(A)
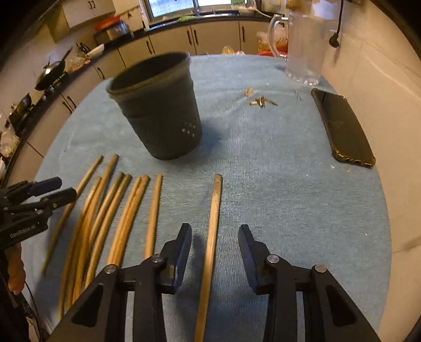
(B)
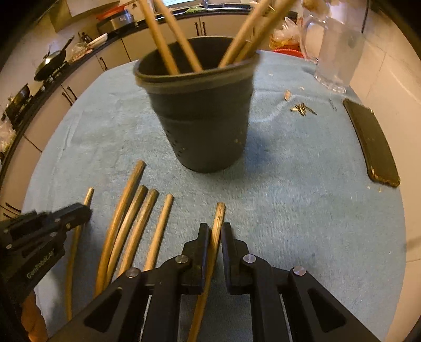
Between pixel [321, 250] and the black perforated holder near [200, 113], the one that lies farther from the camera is pixel [321, 250].
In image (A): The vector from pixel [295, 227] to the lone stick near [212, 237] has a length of 7.7 cm.
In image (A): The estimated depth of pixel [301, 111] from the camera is 19.7 cm.
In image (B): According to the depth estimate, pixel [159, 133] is 17.7 cm from the camera.
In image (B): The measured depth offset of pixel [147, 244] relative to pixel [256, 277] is 6.3 cm.
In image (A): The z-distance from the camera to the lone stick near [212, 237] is 13.3 cm.
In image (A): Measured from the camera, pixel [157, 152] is 17.0 cm away.
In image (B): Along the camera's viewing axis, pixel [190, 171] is 15.2 cm out.
